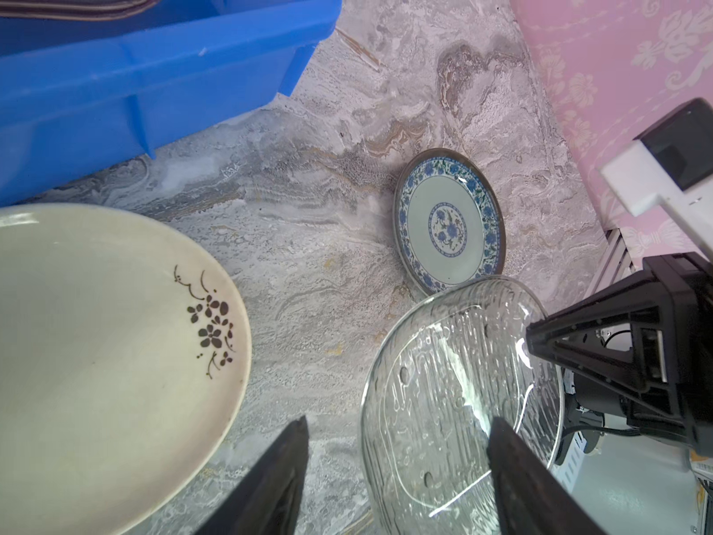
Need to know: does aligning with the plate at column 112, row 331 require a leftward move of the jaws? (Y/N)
Y
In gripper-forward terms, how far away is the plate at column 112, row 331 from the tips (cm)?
6.8 centimetres
